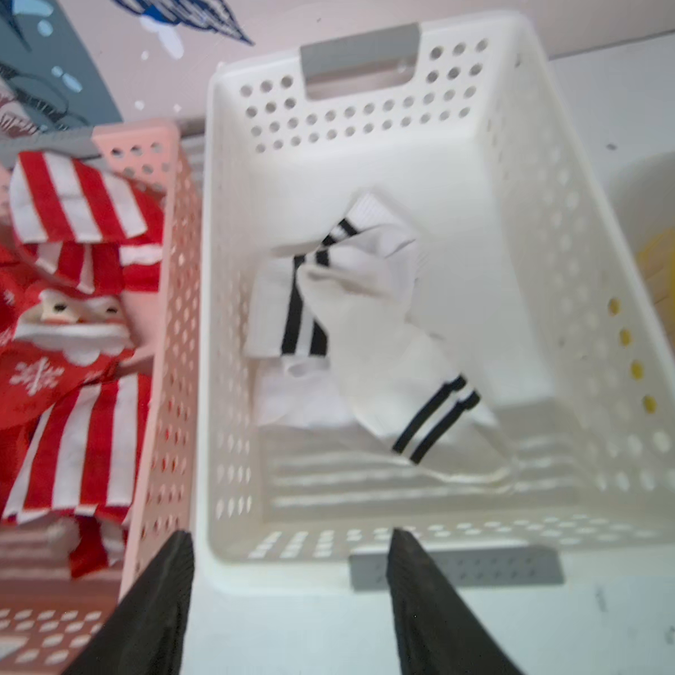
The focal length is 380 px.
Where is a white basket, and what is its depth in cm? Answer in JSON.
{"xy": [459, 142], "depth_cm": 30.7}
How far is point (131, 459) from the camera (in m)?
0.239
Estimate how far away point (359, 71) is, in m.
0.267
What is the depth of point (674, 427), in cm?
15.5
